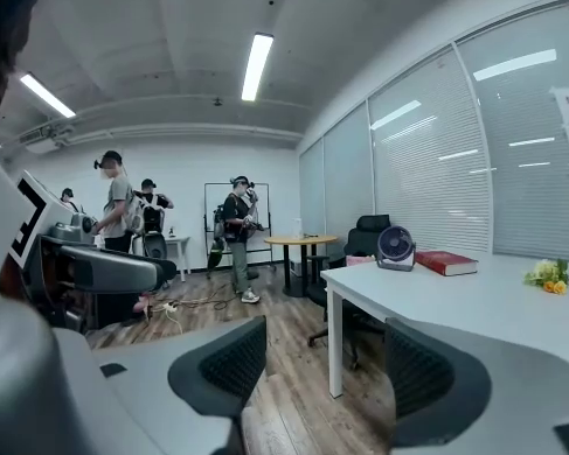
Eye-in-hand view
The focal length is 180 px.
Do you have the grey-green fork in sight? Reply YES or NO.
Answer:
NO
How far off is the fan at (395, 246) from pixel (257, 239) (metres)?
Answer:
3.27 m
